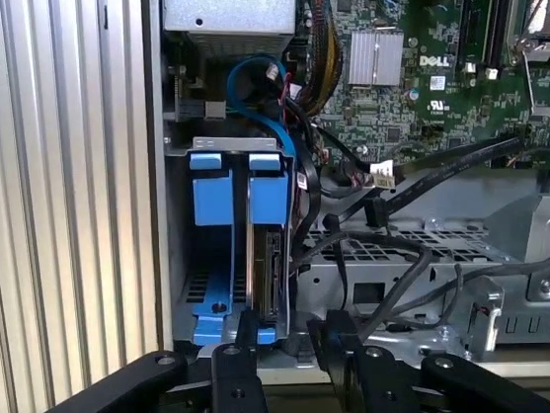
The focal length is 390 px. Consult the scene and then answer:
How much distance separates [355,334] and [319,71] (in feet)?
0.618

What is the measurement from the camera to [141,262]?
37.5 centimetres

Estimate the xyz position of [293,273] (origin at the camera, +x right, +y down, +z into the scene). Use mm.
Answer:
(13, 48, 284)

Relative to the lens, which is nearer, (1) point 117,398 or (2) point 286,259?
(1) point 117,398

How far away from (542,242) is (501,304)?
0.300 ft

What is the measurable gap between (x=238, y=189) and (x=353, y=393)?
0.460 feet

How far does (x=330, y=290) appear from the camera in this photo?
293 millimetres

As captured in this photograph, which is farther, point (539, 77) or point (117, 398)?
point (539, 77)

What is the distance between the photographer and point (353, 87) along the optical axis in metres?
0.336

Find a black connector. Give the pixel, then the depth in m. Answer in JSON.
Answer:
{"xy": [378, 208], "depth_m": 0.189}

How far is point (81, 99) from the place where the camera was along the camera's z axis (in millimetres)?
336

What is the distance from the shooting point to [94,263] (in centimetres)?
37.1

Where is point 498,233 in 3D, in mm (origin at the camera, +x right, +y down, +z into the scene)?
(187, 23, 331)

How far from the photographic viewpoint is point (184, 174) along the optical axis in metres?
0.232

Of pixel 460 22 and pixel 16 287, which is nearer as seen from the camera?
pixel 460 22

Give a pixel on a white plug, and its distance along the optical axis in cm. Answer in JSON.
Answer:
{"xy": [382, 172], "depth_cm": 23.3}

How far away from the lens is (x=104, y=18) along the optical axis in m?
0.325

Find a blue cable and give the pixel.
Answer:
[232,88]

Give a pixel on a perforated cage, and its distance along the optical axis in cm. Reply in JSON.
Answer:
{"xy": [410, 250], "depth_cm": 31.7}

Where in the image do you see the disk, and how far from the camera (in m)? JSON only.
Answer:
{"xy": [269, 260], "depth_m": 0.229}

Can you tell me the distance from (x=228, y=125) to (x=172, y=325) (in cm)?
13.1

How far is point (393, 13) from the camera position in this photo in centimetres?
32.4
